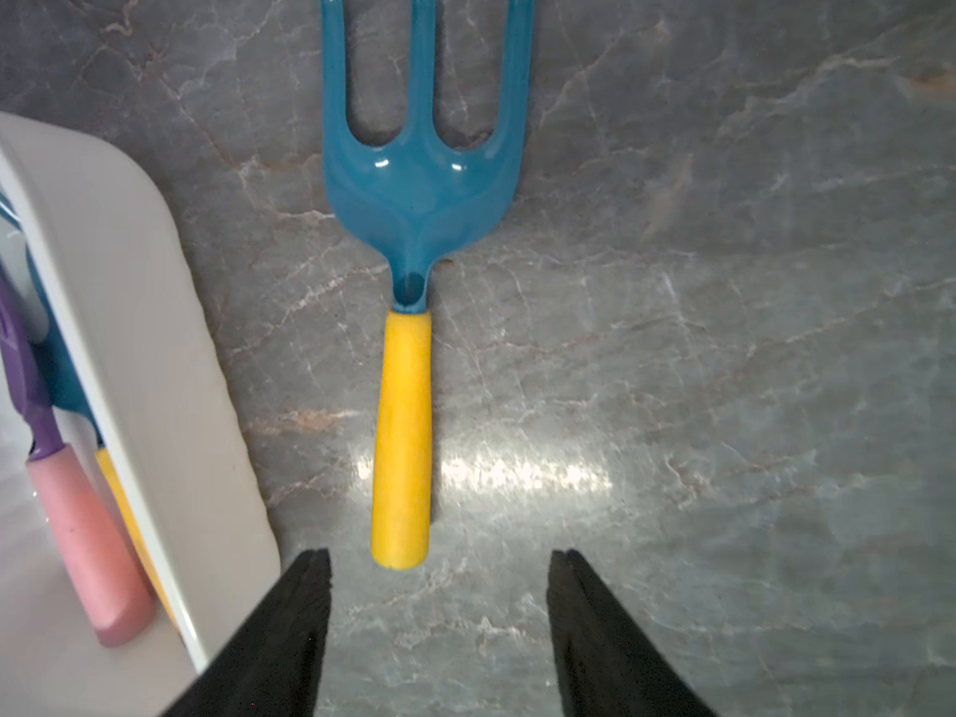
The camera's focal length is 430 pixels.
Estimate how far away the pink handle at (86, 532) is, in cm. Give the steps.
True size ≈ 9.5 cm
Edges: (51, 456), (134, 636)
Size in pixels = sqrt((134 - 51)^2 + (636 - 456)^2) = 198 px
Distance = focal length * true size / size in pixels = 430 * 9.5 / 198 = 20.6 cm
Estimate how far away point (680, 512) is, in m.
0.17
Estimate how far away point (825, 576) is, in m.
0.17
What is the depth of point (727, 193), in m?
0.14
